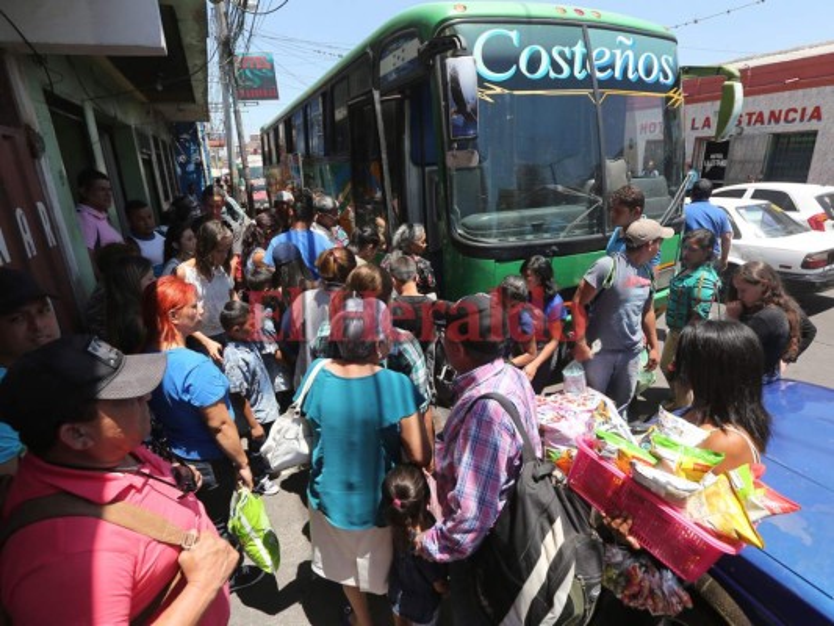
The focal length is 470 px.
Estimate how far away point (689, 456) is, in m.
1.535
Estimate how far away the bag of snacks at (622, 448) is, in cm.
167.9
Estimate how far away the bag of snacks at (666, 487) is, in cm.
146.7
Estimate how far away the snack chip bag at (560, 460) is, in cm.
216.4
